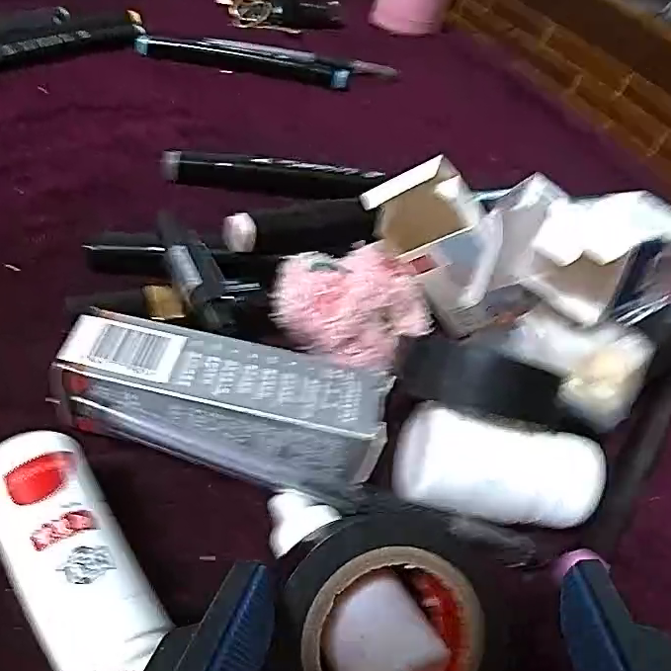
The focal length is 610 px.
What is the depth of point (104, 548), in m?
0.126
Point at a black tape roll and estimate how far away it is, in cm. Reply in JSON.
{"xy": [471, 379], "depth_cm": 17.9}
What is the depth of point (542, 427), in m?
0.192
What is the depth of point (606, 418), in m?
0.207
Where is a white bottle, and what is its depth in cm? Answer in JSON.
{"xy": [99, 620], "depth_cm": 11.7}
